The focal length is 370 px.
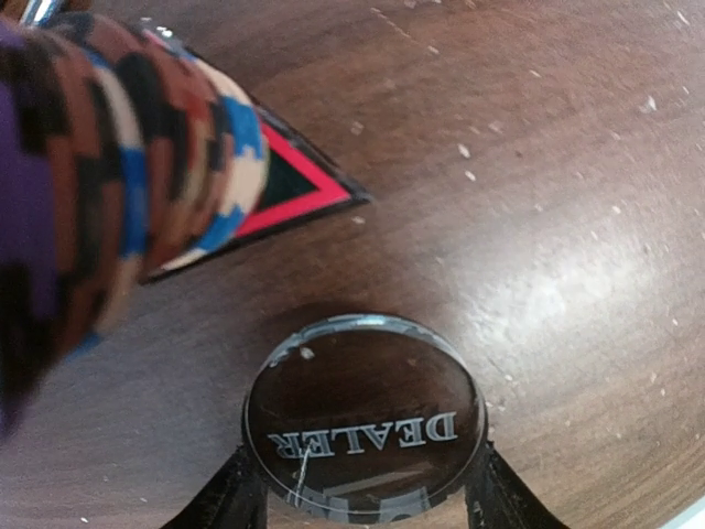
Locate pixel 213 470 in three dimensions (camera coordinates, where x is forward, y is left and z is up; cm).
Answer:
(9.5, 4.5, -5.9)

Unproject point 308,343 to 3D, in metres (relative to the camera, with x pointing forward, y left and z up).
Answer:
(0.084, 0.012, -0.016)

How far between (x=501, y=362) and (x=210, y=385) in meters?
0.08

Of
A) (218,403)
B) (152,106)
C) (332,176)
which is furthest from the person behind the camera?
(218,403)

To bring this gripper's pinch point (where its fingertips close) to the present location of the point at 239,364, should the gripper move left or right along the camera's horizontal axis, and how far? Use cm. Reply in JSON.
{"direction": "left", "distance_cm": 3.2}

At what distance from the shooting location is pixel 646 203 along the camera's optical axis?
0.08 m

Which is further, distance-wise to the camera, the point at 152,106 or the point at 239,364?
the point at 239,364

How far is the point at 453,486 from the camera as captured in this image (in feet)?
0.25

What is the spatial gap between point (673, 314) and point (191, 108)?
0.436 feet

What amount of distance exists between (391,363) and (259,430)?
0.04 m

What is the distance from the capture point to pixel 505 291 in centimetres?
8.5

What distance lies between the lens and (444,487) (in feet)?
0.25

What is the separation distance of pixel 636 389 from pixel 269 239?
11.8 centimetres

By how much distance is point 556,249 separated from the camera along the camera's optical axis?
8.3 centimetres

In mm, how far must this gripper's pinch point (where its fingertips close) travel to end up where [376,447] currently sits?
18

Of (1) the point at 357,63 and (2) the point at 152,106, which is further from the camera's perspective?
(1) the point at 357,63

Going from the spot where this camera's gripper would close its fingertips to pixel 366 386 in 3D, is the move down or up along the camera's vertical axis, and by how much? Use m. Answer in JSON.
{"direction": "up", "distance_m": 0.027}

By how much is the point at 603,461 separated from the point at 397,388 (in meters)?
0.09

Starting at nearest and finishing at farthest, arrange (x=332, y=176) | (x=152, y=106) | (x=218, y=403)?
(x=152, y=106) → (x=332, y=176) → (x=218, y=403)

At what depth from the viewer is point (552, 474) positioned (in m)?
0.10

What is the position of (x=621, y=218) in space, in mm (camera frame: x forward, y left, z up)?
(81, -69, 15)

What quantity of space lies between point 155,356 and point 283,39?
0.09 meters

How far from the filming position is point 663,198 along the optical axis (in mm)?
80

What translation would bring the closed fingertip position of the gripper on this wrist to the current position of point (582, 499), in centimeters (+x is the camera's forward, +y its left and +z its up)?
(1.0, -8.0, -3.1)

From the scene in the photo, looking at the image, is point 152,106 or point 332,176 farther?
point 332,176

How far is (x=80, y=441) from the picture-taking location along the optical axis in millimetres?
94

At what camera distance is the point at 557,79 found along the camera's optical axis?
0.07 m
